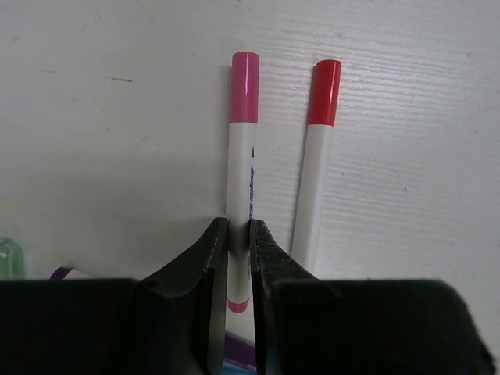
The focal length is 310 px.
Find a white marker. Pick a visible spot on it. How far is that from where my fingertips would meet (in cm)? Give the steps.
Where the fingertips would meet: at (240, 225), depth: about 14.9 cm
White marker: at (322, 105), depth: about 14.6 cm
Forward = object depth - fingertip depth = 14.6 - 14.9 = -0.3 cm
Right of the fingertips: about 3.9 cm
Down from the fingertips: about -5.8 cm
Straight-line distance = sqrt(forward^2 + right^2 + down^2) = sqrt((-0.3)^2 + 3.9^2 + (-5.8)^2) = 7.0 cm
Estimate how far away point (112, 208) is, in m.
0.157
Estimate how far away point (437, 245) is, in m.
0.167
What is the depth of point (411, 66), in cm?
15.2
